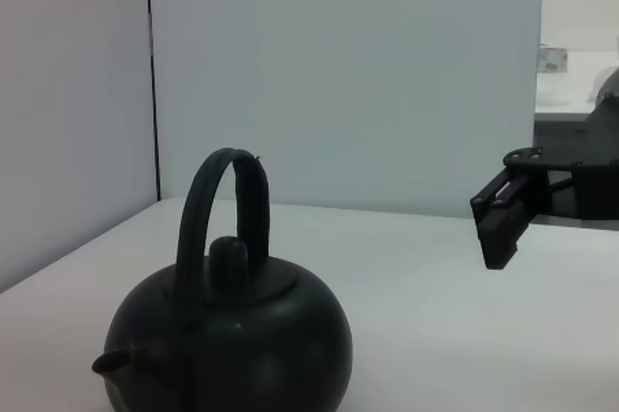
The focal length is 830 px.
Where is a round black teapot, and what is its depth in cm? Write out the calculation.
Position in the image: (225, 364)
Endpoints: (154, 274), (346, 385)
Span in the image = sqrt((346 - 154)^2 + (385 - 274)^2) = 222 px
Actual span: about 11.7 cm
Depth = focal length * actual span / span in the image = 830 * 11.7 / 222 = 43.7 cm
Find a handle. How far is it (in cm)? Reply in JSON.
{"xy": [252, 185], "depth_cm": 45.5}
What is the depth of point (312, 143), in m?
0.87
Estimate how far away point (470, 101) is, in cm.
81.2
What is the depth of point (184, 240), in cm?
40.3
